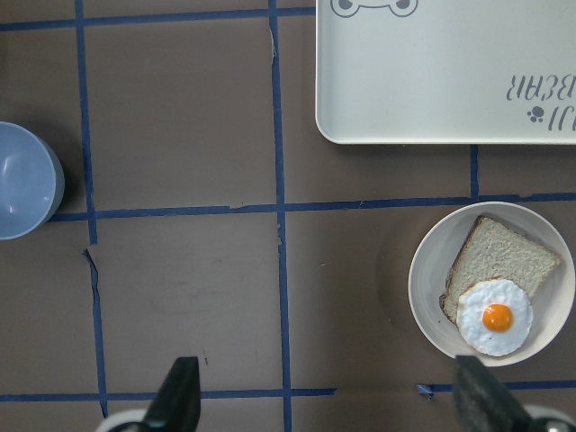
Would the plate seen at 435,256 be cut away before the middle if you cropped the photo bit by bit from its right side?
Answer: yes
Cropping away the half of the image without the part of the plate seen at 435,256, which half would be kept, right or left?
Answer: right
